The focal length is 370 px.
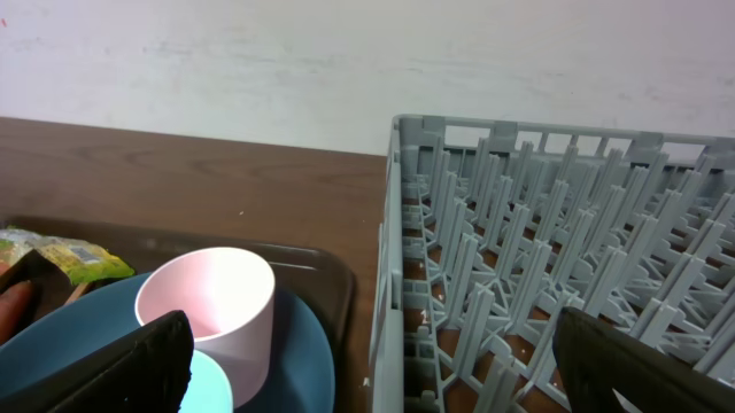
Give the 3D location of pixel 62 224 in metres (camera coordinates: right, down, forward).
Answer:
(-0.323, 0.021, 0.395)

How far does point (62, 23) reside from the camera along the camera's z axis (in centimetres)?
58.5

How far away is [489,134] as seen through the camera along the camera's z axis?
0.478 meters

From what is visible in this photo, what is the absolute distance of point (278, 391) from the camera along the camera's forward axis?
9.71 inches

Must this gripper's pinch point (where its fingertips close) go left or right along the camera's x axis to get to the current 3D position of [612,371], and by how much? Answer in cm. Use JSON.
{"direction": "right", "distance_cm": 5.0}

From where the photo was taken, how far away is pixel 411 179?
501mm

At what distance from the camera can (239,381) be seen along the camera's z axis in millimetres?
215

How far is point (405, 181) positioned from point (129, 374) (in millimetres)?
445

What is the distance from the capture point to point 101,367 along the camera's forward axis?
6.5 cm

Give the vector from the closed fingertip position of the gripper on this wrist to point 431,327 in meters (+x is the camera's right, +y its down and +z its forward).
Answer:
(0.052, 0.060, 0.193)

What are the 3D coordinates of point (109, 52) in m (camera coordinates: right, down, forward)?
(-0.411, -0.247, 0.596)

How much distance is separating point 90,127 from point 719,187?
96.4 centimetres

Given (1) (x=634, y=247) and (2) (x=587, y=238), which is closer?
(1) (x=634, y=247)

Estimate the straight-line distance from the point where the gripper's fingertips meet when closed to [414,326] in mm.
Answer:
211

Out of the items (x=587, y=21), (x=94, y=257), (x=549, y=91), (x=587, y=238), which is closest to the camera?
(x=94, y=257)

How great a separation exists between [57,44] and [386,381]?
0.759m

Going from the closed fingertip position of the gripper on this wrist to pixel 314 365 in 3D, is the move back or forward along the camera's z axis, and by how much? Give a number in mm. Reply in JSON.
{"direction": "forward", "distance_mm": 147}

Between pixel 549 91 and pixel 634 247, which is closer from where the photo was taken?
pixel 634 247

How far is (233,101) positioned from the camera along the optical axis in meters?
0.605

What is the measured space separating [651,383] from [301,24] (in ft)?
1.870

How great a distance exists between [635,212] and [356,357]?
389 millimetres

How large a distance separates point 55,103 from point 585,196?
86.3 centimetres

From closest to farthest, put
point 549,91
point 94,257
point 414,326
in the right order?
point 414,326 < point 94,257 < point 549,91

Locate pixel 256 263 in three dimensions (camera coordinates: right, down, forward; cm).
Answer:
(-6.8, 3.7, 23.6)

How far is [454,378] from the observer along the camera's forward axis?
9.97 inches

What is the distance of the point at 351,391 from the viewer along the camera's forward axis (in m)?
0.257

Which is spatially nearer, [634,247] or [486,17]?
[634,247]
